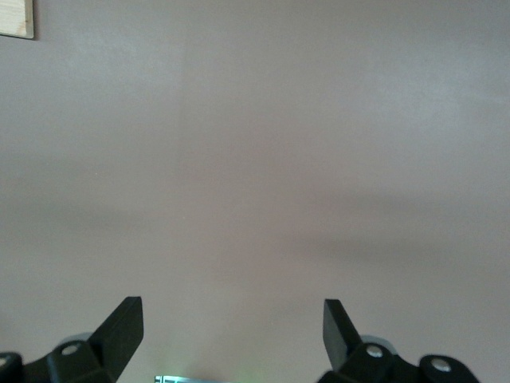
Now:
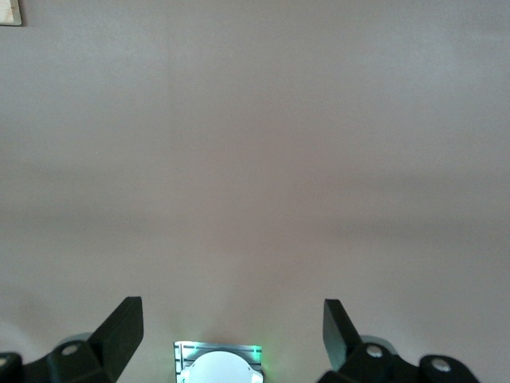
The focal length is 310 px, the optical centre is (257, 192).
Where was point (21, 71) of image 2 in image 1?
[26, 84]
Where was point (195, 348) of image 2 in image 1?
[177, 382]
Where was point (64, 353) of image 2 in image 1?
on the gripper
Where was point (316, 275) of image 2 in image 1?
[310, 315]
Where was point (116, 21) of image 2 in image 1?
[133, 45]
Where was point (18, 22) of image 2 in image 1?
[30, 36]
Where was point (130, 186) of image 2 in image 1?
[127, 210]
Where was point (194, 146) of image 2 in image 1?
[199, 176]
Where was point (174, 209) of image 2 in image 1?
[171, 237]
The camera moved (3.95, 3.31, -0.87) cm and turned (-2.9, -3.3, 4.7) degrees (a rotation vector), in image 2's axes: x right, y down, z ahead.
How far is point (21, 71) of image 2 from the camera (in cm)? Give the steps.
In image 1: (26, 84)
Lens distortion: small
Without the rotation = (26, 84) rotated by (2.9, 3.3, -4.7) degrees = (41, 89)
Parallax in x = 41 - 21 = 20 px
Pixels from centre = 41 - 257 = -216 px
Depth = (focal length * move right - pixels from centre * move ahead) / parallax = (310 * 3.95 - (-216) * (-0.87)) / 20 = (1224.5 - 187.92) / 20 = 1036.58 / 20 = 51.8 cm
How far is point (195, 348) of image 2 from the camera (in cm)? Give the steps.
In image 1: (177, 382)
Lens distortion: small
Without the rotation = (177, 382) rotated by (2.9, 3.3, -4.7) degrees = (212, 364)
Parallax in x = 212 - 195 = 17 px
Pixels from centre = 212 - 257 = -45 px
Depth = (focal length * move right - pixels from centre * move ahead) / parallax = (310 * 3.95 - (-45) * (-0.87)) / 17 = (1224.5 - 39.15) / 17 = 1185.35 / 17 = 69.7 cm
